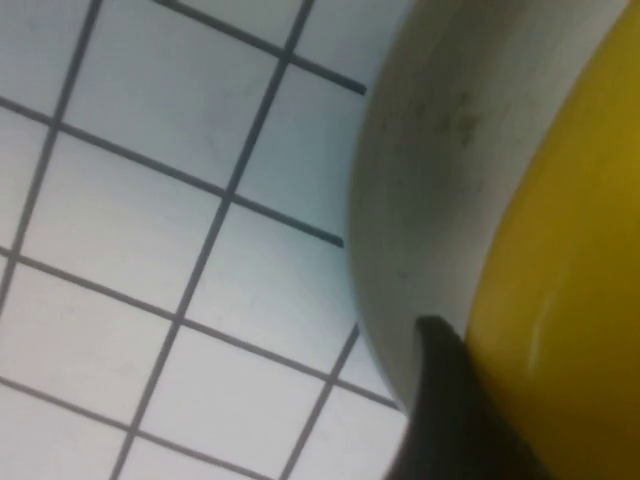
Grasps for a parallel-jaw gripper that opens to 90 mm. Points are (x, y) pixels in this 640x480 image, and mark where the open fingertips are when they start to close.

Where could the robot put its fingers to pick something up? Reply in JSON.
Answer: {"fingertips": [[302, 239], [430, 234]]}

